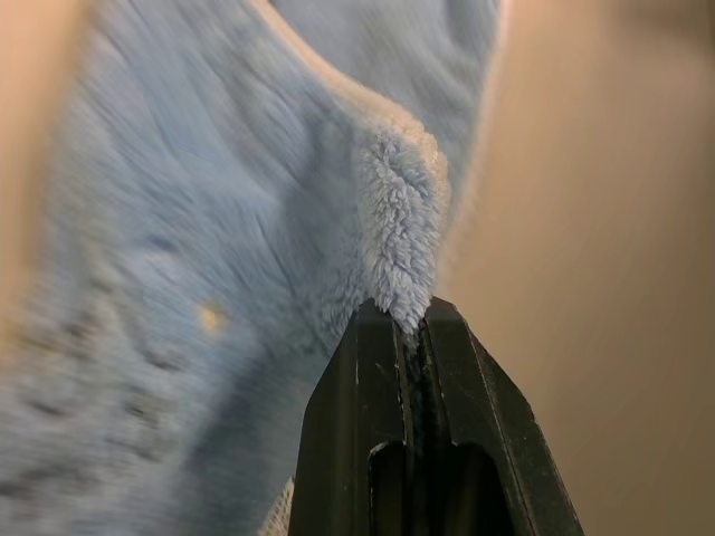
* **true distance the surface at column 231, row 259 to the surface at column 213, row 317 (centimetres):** 1.5
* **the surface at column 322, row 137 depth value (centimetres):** 11.4
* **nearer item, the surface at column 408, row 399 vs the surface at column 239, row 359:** surface at column 408, row 399
